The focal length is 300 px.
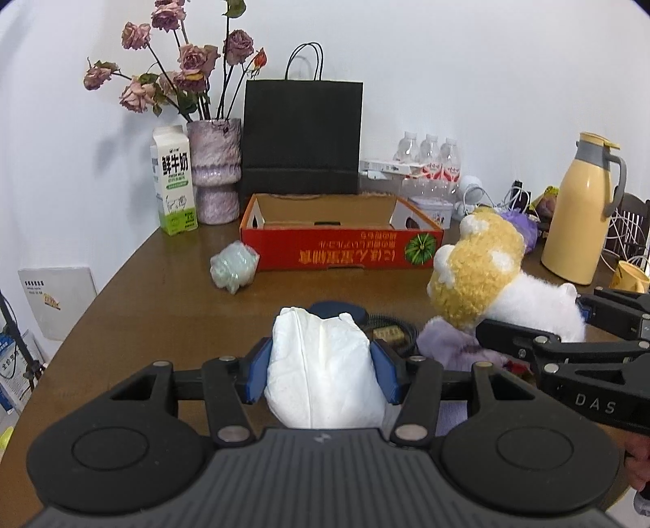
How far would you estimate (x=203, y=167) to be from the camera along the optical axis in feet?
1.904

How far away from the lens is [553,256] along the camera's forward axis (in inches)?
19.90

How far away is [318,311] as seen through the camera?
1.073 feet

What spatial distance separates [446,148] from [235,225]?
22.77 inches

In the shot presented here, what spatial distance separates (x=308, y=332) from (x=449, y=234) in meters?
0.617

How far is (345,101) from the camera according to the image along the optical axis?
22.09 inches

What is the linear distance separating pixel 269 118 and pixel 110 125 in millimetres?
466

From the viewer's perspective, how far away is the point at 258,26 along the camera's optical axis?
545mm

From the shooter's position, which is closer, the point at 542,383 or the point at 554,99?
the point at 542,383

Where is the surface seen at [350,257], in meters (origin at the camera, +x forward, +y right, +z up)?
(0.472, 0.042, 0.021)

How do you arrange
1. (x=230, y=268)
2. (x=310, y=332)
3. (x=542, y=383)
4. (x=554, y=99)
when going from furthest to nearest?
1. (x=554, y=99)
2. (x=230, y=268)
3. (x=310, y=332)
4. (x=542, y=383)

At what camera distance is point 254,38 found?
0.559 meters

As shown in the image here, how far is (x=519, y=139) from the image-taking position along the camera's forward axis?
0.737 metres

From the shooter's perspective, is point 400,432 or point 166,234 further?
point 166,234

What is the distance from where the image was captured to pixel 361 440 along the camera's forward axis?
2.28 inches

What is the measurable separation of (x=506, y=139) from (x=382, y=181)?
1.540 ft

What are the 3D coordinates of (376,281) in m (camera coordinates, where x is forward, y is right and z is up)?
(0.455, 0.081, -0.015)
